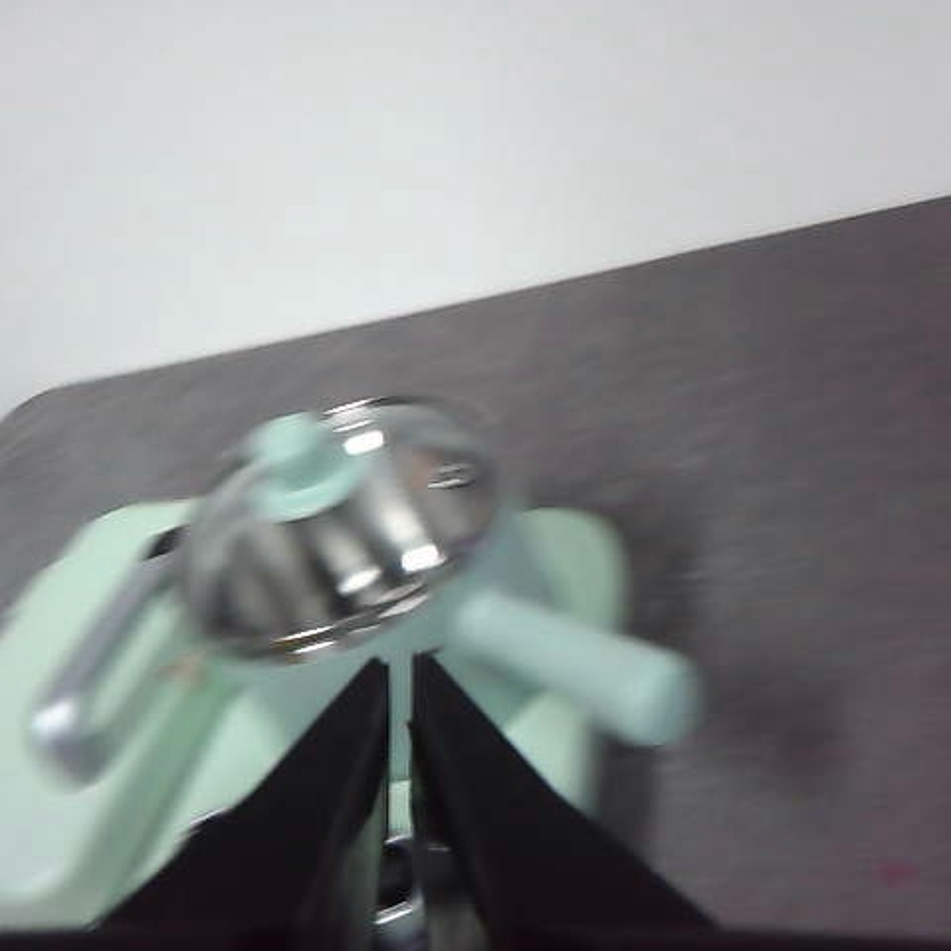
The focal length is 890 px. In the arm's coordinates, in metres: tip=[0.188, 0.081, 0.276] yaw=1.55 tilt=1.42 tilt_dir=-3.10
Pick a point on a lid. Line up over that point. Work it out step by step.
Lid: pixel (343, 524)
Going straight down, the gripper lands: below the picture
Offset right in the picture ≈ -0.067 m
Offset up in the picture ≈ 0.211 m
Picture right, in the arm's axes = (cos(yaw), sin(yaw)) = (cos(1.55), sin(1.55)) = (0.021, 1.000)
Picture up, in the arm's axes = (-sin(yaw), cos(yaw)) = (-1.000, 0.021)
Move = offset right × picture right + offset up × picture up = -0.067 × (0.021, 1.000) + 0.211 × (-1.000, 0.021) = (-0.212, -0.063) m
New position = tip + move = (0.188, 0.081) + (-0.212, -0.063) = (-0.024, 0.018) m
Length of the move = √((-0.212)² + (-0.063)²) = 0.221 m
Lined up before moving (within 0.02 m)? 0.221 ≥ 0.02, so no
